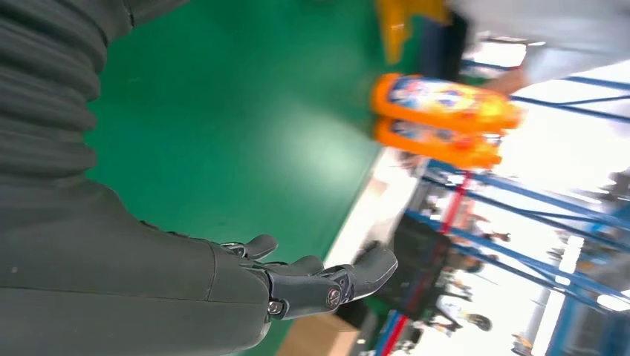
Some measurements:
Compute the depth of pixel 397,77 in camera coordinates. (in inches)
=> 25.7 in.
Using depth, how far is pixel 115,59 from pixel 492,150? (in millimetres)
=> 642 mm.
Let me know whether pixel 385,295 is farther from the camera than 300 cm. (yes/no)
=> No.
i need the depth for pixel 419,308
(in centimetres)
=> 138.1 cm.
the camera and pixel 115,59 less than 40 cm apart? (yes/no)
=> Yes.
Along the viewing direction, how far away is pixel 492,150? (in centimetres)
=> 63.4 cm.
